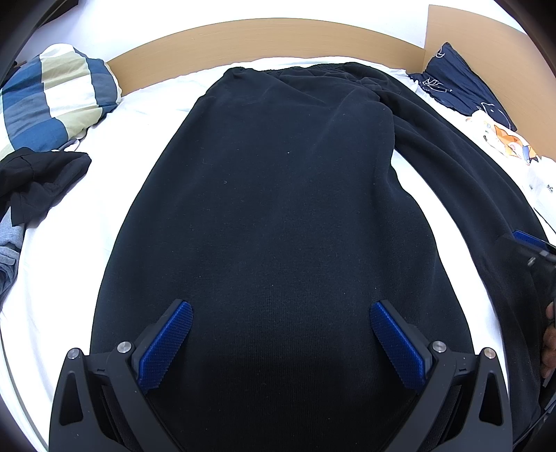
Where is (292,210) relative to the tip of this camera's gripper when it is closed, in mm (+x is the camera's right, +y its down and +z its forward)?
(8, -54, 10)

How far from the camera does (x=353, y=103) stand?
0.743 feet

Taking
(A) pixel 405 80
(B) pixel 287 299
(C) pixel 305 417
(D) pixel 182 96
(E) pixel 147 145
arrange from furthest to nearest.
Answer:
1. (A) pixel 405 80
2. (D) pixel 182 96
3. (E) pixel 147 145
4. (B) pixel 287 299
5. (C) pixel 305 417

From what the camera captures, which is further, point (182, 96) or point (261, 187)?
point (182, 96)

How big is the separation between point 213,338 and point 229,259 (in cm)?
4.7

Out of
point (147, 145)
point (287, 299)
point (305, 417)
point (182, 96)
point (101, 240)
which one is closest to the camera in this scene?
point (305, 417)

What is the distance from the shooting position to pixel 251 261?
121 mm

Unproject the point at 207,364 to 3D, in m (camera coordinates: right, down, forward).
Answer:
(-0.036, 0.062, 0.088)

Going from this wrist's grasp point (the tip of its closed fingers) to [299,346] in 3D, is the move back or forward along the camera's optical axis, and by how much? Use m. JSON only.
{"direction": "back", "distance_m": 0.038}

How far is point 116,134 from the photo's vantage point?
0.290m

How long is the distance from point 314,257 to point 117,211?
7.07 inches

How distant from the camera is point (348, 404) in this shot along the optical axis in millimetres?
75

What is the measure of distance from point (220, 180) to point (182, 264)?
0.264ft

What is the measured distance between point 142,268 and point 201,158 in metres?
0.123

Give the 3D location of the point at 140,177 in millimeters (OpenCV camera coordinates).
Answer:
(-148, -65, 185)

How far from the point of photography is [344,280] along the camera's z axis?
11.2 centimetres

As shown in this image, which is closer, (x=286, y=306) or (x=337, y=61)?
(x=286, y=306)

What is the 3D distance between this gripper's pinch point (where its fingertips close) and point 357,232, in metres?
0.063

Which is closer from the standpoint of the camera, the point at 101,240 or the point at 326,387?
the point at 326,387

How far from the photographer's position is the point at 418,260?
115 millimetres

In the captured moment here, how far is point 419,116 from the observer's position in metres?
0.232

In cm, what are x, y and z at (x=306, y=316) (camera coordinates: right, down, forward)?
(1.3, 3.8, 10.0)

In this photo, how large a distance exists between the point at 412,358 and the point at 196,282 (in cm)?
11.5

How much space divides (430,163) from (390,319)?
0.655 ft

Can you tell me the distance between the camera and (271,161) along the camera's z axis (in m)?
0.181

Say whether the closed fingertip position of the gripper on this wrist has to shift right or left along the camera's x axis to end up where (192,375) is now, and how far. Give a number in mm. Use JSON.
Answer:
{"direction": "left", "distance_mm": 43}

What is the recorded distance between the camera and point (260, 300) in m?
0.106
